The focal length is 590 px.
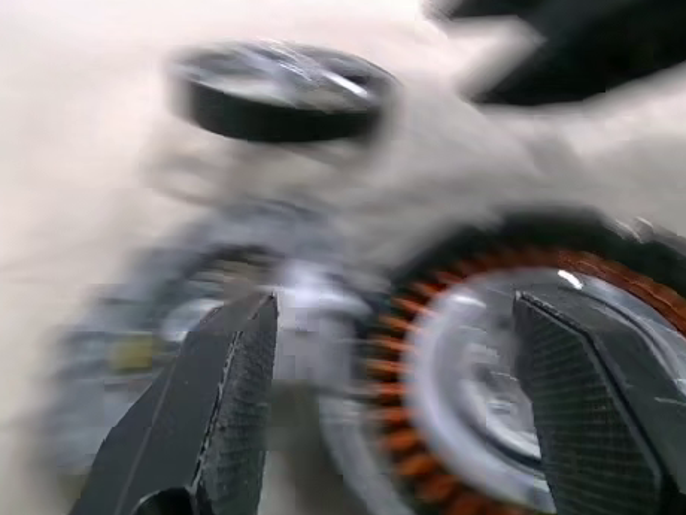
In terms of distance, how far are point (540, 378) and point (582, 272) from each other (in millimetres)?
39

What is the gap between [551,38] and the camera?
13.1cm

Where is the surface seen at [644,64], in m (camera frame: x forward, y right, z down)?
(0.133, 0.069, -0.044)

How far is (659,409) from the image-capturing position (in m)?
0.066

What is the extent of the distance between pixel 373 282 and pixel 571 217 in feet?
0.166

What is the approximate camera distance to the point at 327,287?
132 mm

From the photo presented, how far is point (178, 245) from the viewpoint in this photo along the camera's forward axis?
0.165 meters

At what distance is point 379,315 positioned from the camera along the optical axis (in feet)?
0.420

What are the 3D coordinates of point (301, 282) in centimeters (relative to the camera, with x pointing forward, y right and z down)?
(13.5, -0.9, 0.6)

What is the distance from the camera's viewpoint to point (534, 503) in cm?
9.4

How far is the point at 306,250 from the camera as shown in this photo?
0.479ft

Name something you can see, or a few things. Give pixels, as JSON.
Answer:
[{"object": "housing", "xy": [521, 408]}]

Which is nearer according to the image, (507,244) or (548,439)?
(548,439)

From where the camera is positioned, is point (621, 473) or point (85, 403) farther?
point (85, 403)

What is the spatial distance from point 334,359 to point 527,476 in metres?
0.043

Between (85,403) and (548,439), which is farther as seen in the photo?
(85,403)

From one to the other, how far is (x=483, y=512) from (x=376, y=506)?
0.018 m

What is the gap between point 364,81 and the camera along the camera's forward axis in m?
0.208
